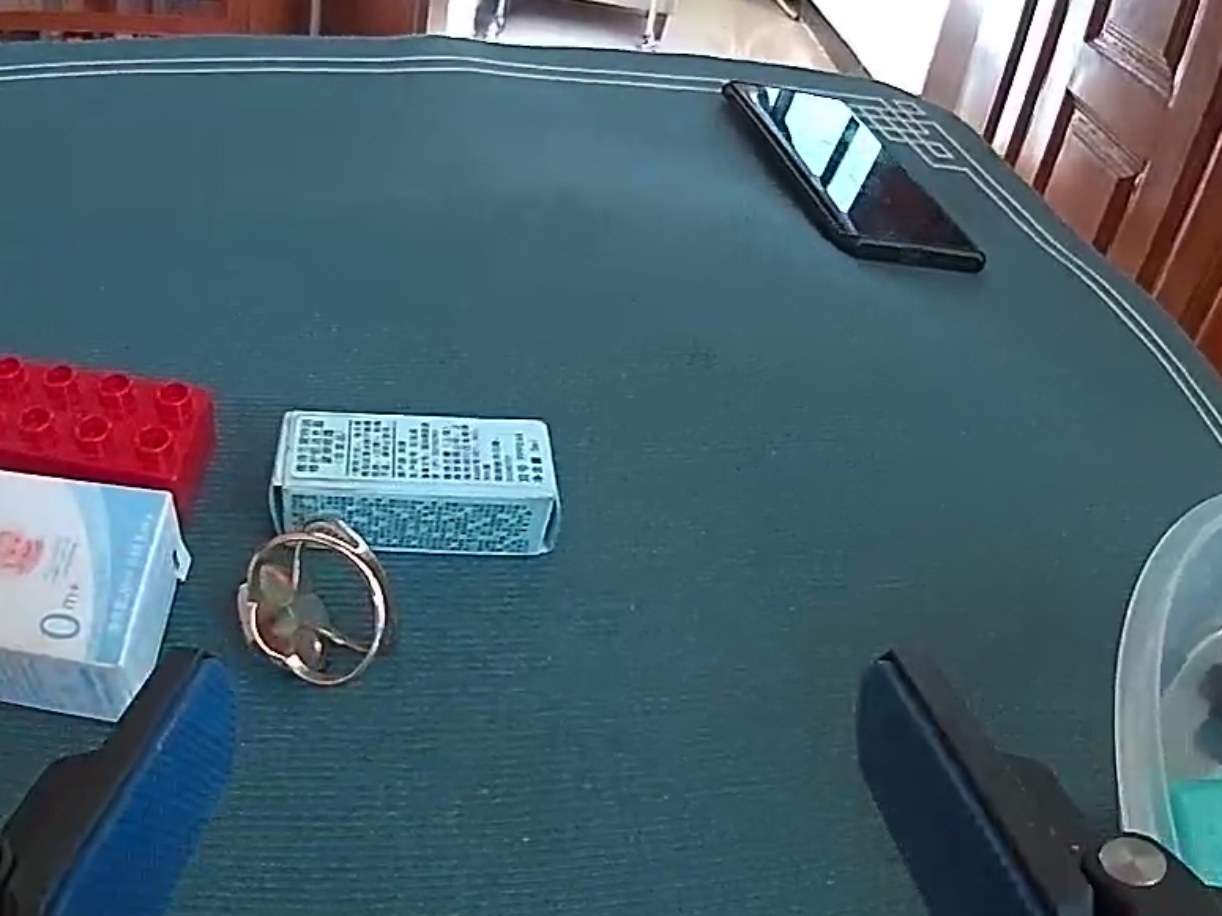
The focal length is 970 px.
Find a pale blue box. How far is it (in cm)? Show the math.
Location: (418, 481)
Edge pixels: (270, 479), (558, 492)
Size in pixels = √((558 − 270)² + (492 − 479)²) = 288 px
Actual size ≈ 6.5 cm
Depth = focal length × actual size / size in pixels = 970 × 6.5 / 288 = 21.9 cm
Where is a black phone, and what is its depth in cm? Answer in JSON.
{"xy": [856, 174], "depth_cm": 42.2}
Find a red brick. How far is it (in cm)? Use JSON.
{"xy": [84, 418], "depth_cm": 21.3}
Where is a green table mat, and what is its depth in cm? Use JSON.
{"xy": [557, 300], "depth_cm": 31.8}
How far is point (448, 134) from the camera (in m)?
0.403
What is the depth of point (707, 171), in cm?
41.2
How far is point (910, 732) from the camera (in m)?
0.093
